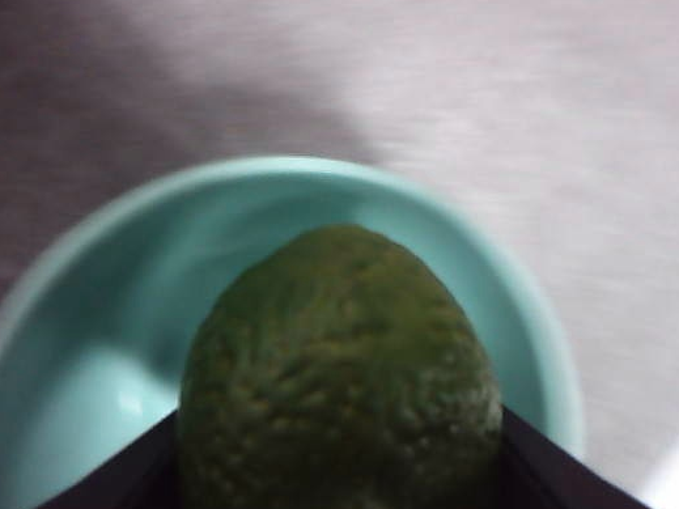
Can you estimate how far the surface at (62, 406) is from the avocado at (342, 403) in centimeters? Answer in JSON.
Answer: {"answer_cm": 8.7}
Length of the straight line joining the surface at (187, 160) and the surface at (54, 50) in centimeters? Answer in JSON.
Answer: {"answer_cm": 4.2}
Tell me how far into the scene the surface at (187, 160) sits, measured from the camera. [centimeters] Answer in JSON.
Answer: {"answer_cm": 16.5}
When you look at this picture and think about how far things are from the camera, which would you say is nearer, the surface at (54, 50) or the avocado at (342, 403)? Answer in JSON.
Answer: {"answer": "avocado at (342, 403)"}
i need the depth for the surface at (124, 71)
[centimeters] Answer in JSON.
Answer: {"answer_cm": 15.9}
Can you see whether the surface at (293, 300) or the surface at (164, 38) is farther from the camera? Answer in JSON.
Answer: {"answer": "surface at (164, 38)"}
